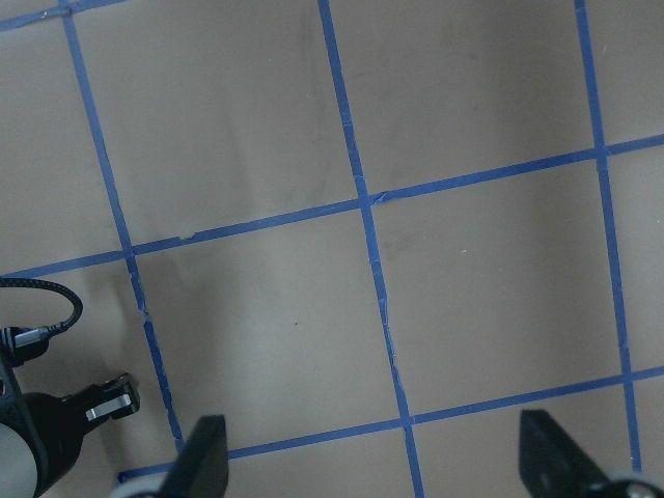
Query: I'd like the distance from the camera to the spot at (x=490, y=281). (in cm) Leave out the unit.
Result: 49.0
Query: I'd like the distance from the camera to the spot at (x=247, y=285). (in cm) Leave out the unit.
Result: 49.3
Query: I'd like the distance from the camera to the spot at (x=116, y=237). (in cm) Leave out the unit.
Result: 48.5
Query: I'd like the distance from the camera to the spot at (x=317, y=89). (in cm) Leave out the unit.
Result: 46.2
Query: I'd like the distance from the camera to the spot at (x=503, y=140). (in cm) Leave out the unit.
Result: 46.8
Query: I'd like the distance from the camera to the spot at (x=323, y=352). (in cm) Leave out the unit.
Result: 50.3
